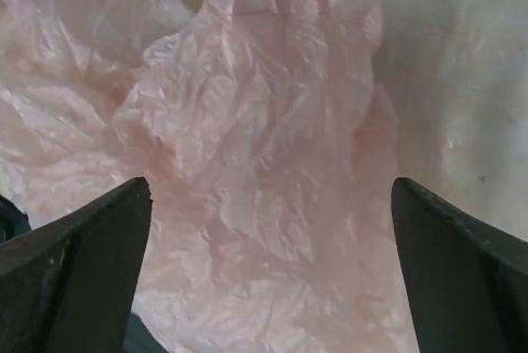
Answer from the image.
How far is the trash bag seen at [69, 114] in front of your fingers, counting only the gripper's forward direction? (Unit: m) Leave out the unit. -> 0.058
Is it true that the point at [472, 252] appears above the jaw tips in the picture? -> no
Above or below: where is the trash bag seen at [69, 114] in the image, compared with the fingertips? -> above
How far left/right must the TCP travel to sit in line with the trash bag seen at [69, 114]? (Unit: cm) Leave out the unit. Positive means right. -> -9.2
